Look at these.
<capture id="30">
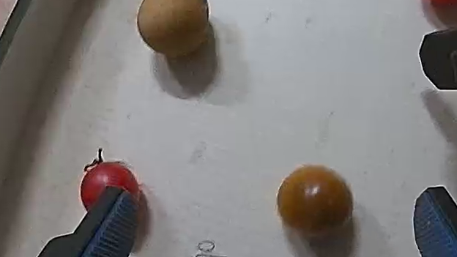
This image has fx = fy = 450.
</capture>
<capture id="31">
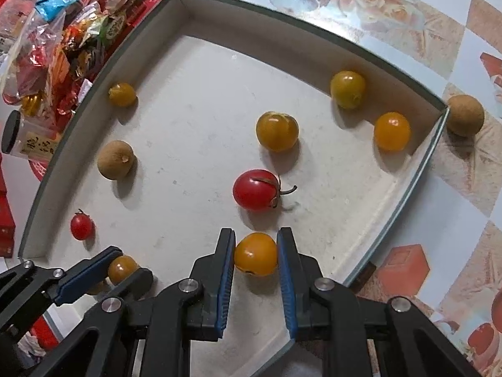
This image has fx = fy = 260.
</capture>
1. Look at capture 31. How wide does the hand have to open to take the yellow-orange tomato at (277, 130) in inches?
0.9 inches
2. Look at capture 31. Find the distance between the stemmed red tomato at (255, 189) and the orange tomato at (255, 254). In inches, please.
1.3 inches
